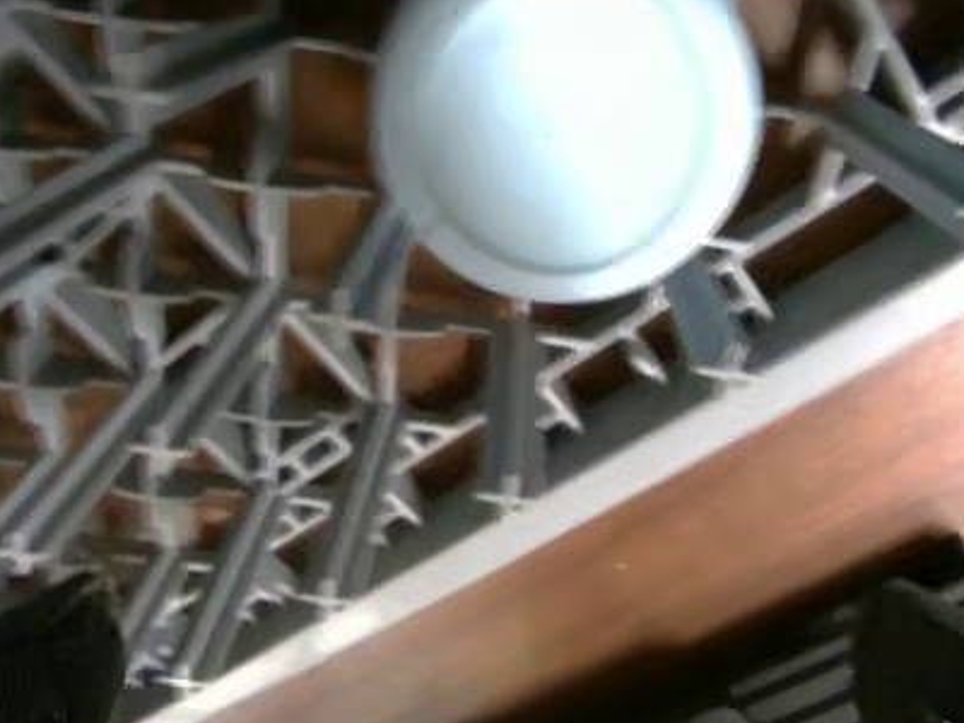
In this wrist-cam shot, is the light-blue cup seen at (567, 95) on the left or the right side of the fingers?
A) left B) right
B
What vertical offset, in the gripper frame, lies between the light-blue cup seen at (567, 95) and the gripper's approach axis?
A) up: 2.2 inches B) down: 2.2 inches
A
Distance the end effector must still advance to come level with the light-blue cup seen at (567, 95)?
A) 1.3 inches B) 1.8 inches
B
